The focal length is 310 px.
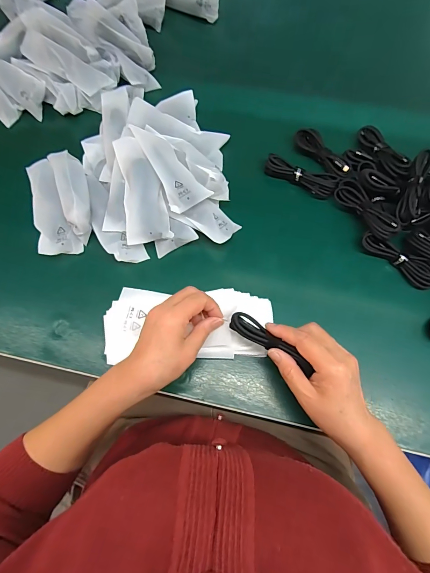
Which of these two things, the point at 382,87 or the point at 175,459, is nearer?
the point at 175,459

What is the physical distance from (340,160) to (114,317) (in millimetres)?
401

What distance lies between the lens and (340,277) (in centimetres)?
43.6

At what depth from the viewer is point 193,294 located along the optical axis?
34.1cm

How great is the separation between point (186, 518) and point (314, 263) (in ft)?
1.12

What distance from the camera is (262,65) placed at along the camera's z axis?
1.859ft

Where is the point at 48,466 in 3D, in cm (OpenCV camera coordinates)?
(-15.9, 17.2, 29.5)

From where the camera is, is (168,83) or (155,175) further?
(168,83)

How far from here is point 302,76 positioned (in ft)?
1.85

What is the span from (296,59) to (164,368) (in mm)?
600

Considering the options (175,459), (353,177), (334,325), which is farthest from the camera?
(353,177)

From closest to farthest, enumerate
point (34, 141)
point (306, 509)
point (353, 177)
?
point (306, 509) < point (353, 177) < point (34, 141)

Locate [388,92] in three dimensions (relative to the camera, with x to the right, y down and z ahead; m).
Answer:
(0.322, -0.359, 0.571)

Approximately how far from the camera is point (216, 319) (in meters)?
0.35

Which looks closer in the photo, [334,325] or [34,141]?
[334,325]

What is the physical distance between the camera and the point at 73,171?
45.6 centimetres

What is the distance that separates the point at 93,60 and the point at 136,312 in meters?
0.45

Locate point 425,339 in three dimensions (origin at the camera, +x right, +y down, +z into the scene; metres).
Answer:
(0.277, 0.070, 0.406)

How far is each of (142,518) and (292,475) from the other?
4.47 inches

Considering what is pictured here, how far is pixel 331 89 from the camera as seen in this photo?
565 millimetres

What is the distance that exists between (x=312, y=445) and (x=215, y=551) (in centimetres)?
29.2

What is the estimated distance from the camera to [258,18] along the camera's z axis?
593 millimetres

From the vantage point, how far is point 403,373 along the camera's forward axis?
1.285 feet
